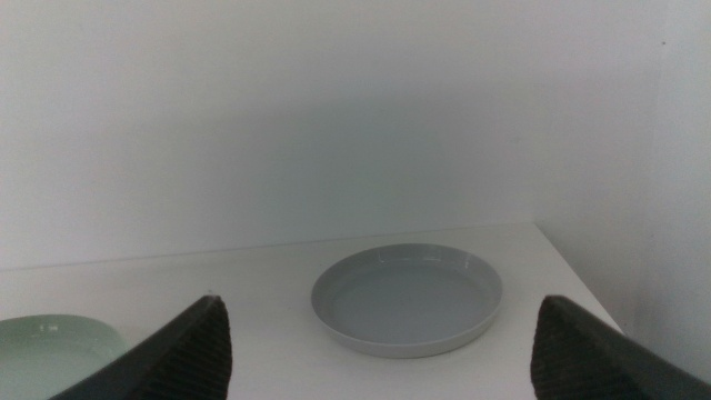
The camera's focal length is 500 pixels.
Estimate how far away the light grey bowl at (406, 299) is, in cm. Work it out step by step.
Physical size ≈ 18.2 cm
Edges: (311, 300), (500, 300)
Size in pixels = 500 - 311 = 189 px
Distance from the camera = focal length × physical size / size in pixels = 500 × 18.2 / 189 = 48.1 cm
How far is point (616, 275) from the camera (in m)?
0.67
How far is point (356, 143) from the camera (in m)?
0.61
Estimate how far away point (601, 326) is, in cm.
9.9
